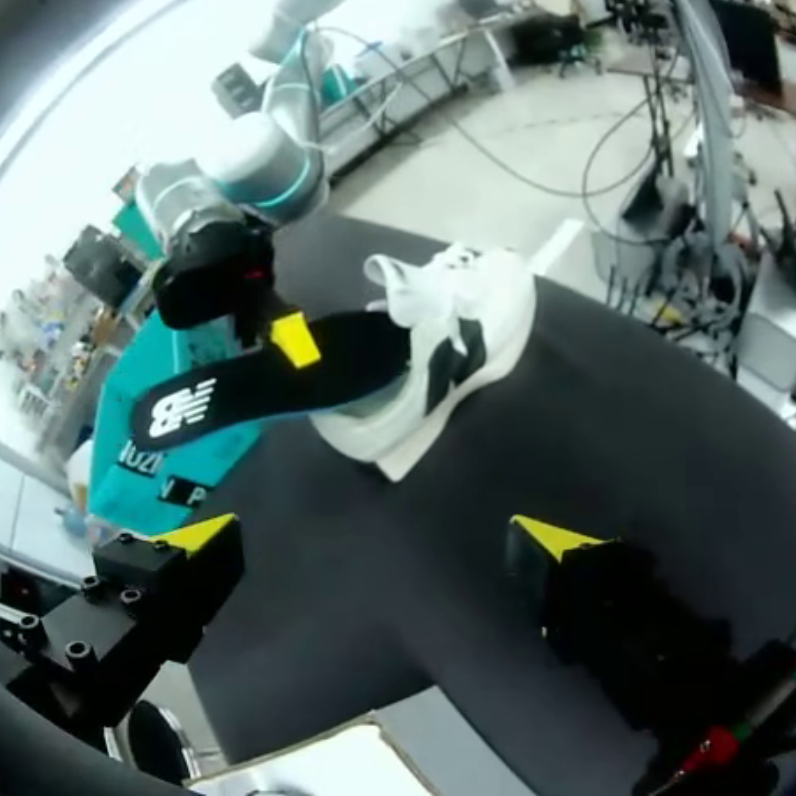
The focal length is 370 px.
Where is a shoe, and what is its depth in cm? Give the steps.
Position in the image: (467, 307)
Opposite edges: (385, 473), (466, 248)
Size in pixels = √((466 - 385)² + (473 - 248)²) = 239 px
Actual size ≈ 24.5 cm
Depth = focal length · actual size / size in pixels = 370 · 24.5 / 239 = 37.9 cm
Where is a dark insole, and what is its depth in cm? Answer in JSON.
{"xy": [365, 351], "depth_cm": 30.6}
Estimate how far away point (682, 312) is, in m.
0.823
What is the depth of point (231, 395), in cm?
25.6
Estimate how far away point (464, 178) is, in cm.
211.0
